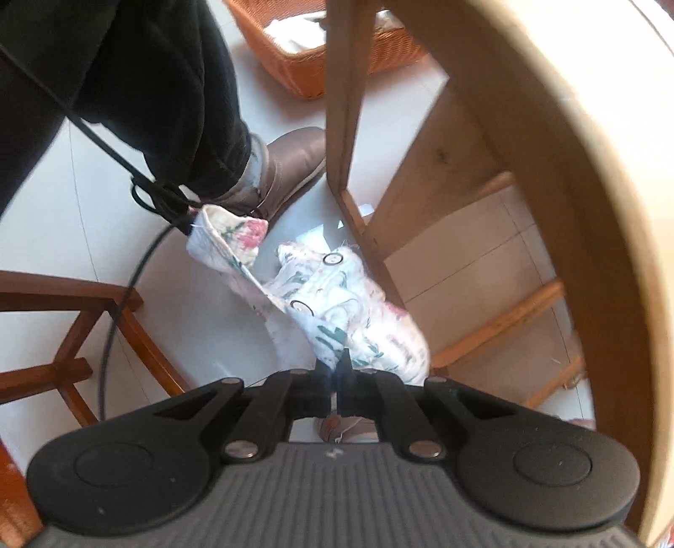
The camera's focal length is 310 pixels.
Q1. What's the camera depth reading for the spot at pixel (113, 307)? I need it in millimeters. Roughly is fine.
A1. approx. 407 mm

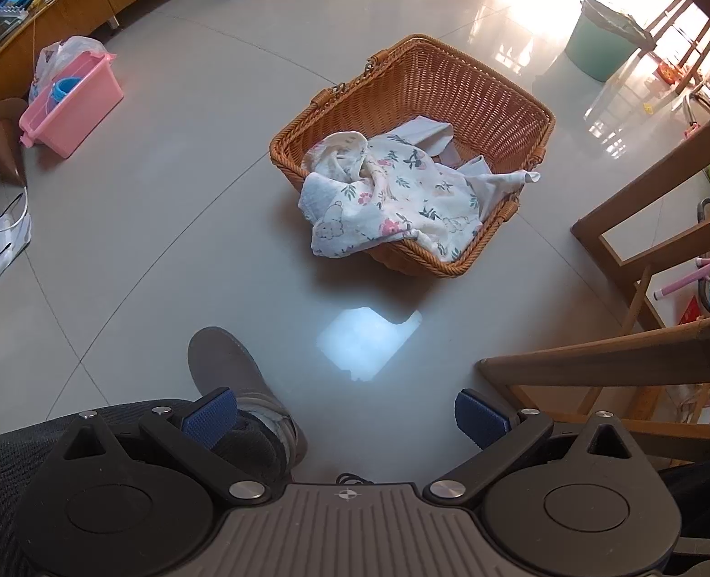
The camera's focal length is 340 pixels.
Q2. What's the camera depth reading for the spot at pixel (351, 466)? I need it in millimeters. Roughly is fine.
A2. approx. 472 mm

